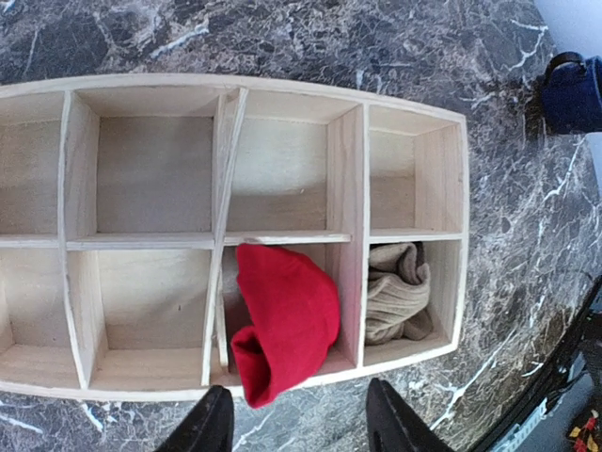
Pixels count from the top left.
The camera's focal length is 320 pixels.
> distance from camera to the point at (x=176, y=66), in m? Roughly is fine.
about 0.18 m
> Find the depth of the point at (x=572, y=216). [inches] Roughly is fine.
about 13 in
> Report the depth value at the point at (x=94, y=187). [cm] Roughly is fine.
about 16 cm
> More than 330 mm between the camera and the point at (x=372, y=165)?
no
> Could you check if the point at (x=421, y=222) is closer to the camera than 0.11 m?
no
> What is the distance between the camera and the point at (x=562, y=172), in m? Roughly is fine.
about 0.31 m
